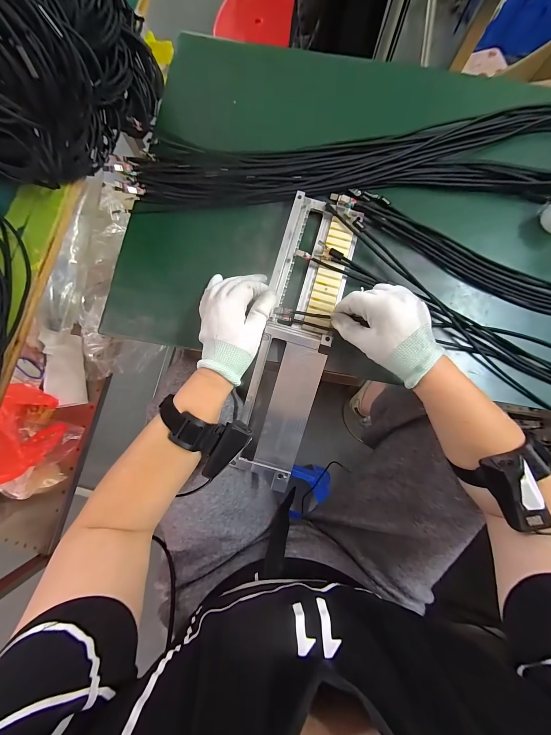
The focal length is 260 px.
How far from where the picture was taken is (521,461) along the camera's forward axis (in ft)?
0.77

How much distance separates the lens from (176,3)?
1096mm

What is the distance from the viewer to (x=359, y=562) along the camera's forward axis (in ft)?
1.30

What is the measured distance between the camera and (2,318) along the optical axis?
1.101ft

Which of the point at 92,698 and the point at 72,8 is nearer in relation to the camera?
the point at 92,698

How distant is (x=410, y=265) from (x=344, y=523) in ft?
1.30

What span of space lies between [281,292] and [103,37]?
1.095ft

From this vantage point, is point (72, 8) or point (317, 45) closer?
point (72, 8)

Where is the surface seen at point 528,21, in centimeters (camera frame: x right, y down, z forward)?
(104.9, -143.3, 109.7)

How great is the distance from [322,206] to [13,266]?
1.392 ft

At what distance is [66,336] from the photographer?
0.66 m

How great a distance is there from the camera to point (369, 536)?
0.39 m

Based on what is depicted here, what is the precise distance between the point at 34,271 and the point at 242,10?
3.869 ft

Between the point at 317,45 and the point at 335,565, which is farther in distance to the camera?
the point at 317,45

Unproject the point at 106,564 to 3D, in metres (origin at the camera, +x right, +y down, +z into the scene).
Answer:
(-0.156, 0.182, 0.245)

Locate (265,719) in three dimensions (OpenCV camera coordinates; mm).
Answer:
(-6, 193, 146)

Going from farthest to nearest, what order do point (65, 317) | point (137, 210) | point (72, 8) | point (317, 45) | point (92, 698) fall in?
1. point (317, 45)
2. point (65, 317)
3. point (137, 210)
4. point (72, 8)
5. point (92, 698)

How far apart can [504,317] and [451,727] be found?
0.41 meters

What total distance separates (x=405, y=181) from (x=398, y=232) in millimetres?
81

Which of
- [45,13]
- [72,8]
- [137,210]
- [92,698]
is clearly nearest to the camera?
[92,698]

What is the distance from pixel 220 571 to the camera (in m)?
0.36

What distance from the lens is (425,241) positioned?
37.4cm

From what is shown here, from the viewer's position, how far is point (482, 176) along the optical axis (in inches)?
15.18
